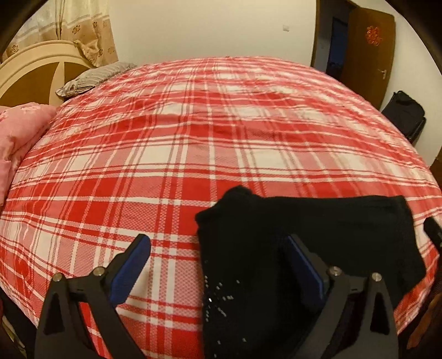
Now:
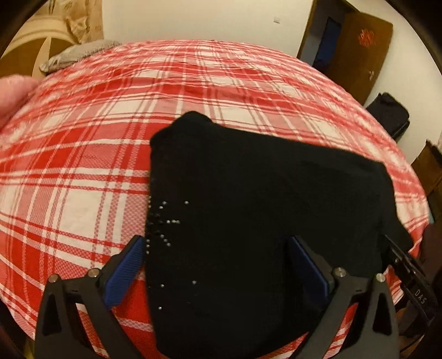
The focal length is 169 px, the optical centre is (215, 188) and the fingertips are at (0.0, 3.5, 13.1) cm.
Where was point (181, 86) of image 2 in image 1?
[209, 125]
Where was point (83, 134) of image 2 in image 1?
[117, 188]
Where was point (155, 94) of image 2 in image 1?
[184, 138]
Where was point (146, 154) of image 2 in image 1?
[188, 218]
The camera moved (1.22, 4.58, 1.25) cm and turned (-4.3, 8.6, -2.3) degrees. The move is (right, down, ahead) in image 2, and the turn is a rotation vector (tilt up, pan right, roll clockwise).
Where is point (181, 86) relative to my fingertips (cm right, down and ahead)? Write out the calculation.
Same point in image 1: (209, 125)
Lens distortion: too large to triangulate
Depth by eye ≈ 24.4 cm
Right of the camera ≈ -5.8 cm
Down from the camera ≈ -17.3 cm
From the fingertips = (right, down, depth) - fingertips = (-5.8, -17.3, 24.4) - (0.0, 3.5, 13.1) = (-5.8, -20.8, 11.3) cm
Is that point where the fingertips would close? no
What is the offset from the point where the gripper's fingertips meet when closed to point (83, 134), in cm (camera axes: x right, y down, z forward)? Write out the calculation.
Same point in image 1: (117, 188)
Lens distortion: too large to triangulate
Depth by eye ≈ 15.1 cm
Right of the camera ≈ -16.0 cm
Down from the camera ≈ -6.5 cm
From the fingertips = (right, down, depth) - fingertips = (-16.0, -6.5, 15.1) - (0.0, 3.5, 13.1) = (-16.0, -10.0, 2.0) cm
Is that point where the fingertips would close? no
